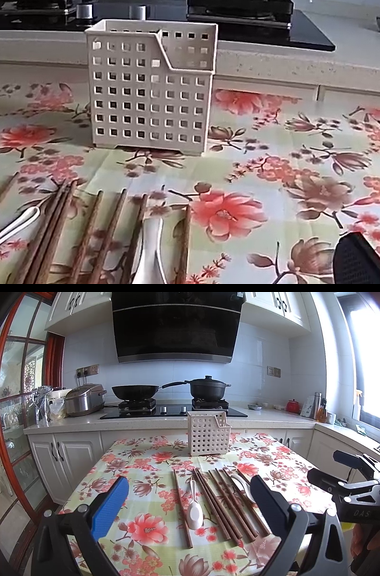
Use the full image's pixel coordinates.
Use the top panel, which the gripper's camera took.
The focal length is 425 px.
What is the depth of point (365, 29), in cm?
92.3
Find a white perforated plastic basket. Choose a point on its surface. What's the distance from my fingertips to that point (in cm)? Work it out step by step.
Where the fingertips would meet: pixel (161, 239), depth ≈ 12.9 cm
White perforated plastic basket: pixel (152, 91), depth ≈ 48.8 cm
Forward = object depth - fingertip depth = 48.8 - 12.9 = 35.9 cm
Right of the fingertips ≈ -0.8 cm
Down from the fingertips ≈ -7.3 cm
Straight-line distance = sqrt(forward^2 + right^2 + down^2) = sqrt(35.9^2 + (-0.8)^2 + (-7.3)^2) = 36.6 cm
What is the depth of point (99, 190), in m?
0.438
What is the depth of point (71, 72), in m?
0.686
